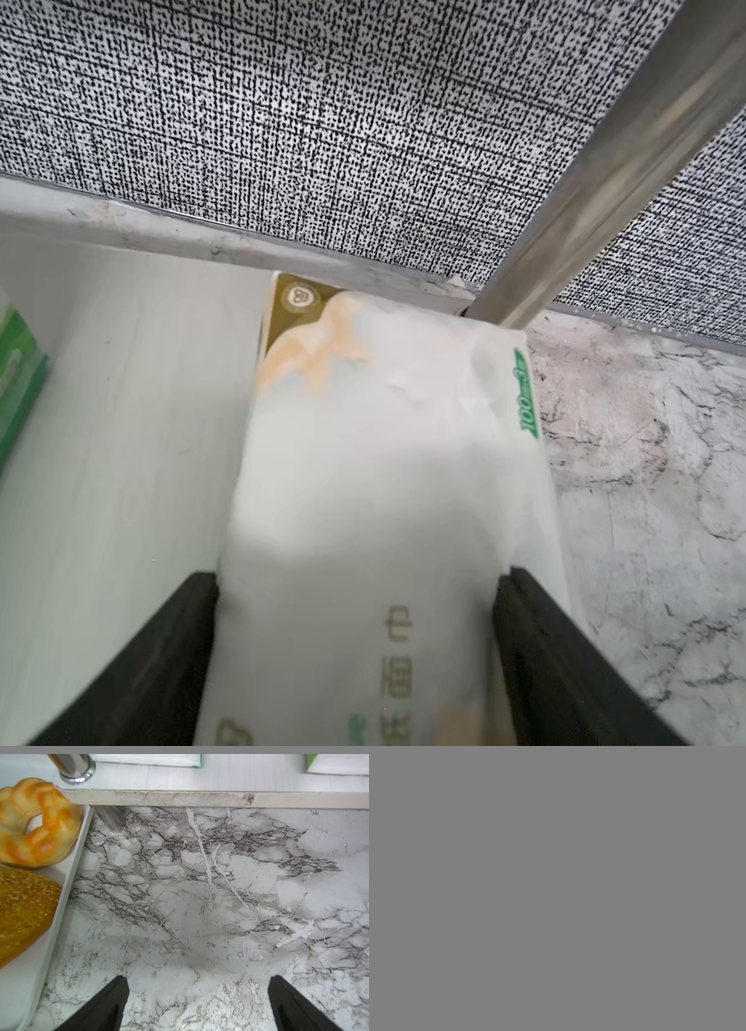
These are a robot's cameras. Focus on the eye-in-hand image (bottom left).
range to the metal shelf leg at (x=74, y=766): 128 mm.
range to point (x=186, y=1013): 144 mm.
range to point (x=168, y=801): 135 mm.
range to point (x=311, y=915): 152 mm.
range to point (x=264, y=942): 150 mm.
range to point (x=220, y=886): 167 mm.
